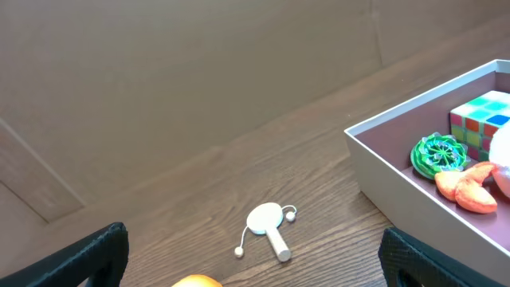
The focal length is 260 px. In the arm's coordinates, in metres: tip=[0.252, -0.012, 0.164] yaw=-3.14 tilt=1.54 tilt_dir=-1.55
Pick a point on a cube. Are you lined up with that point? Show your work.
Cube: at (476, 118)
Spot straight below the gripper: below the picture
Offset right in the picture ≈ 0.208 m
Offset up in the picture ≈ 0.189 m
Picture right, in the arm's axes = (cos(yaw), sin(yaw)) = (cos(-3.14), sin(-3.14)) = (-1.000, -0.002)
Picture up, in the arm's axes = (-sin(yaw), cos(yaw)) = (0.002, -1.000)
Move = offset right · picture right + offset up · picture up = 0.208 · (-1.000, -0.002) + 0.189 · (0.002, -1.000) = (-0.208, -0.189) m
New position = tip + move = (0.252, -0.012) + (-0.208, -0.189) = (0.044, -0.201) m
Distance to move = √((-0.208)² + (-0.189)²) = 0.281 m
Lined up (within 0.02 m)? 0.281 ≥ 0.02, so no
